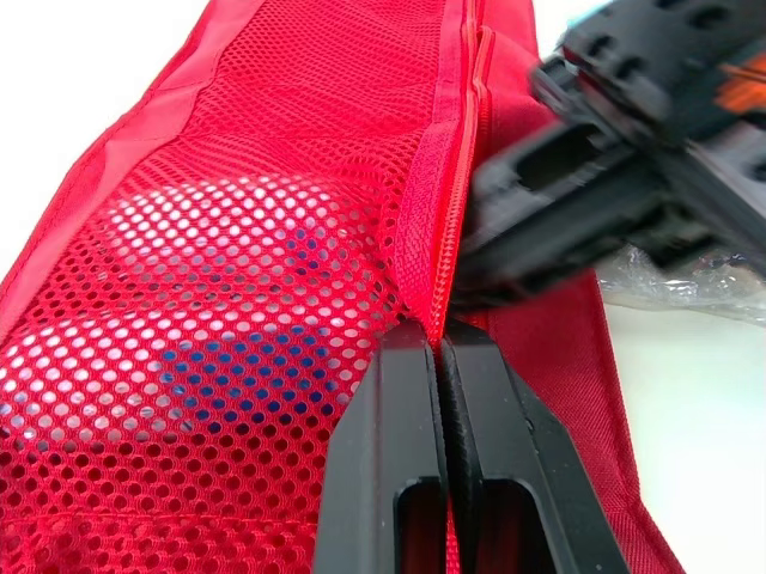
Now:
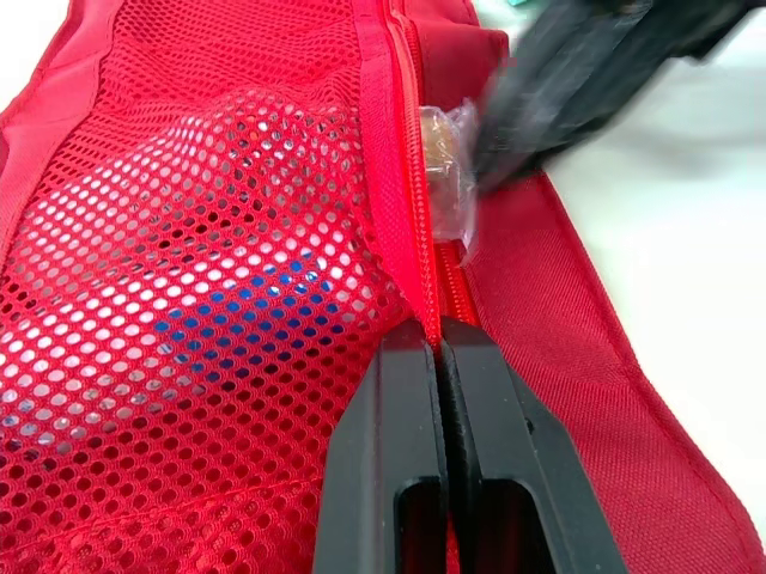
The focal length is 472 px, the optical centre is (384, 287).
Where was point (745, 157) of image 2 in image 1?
out of view
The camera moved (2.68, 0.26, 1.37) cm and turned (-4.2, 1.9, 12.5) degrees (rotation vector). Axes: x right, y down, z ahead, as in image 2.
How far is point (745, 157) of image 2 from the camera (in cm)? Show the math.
Match in image 1: out of view, so can't triangulate
Depth ~ 14.6 cm
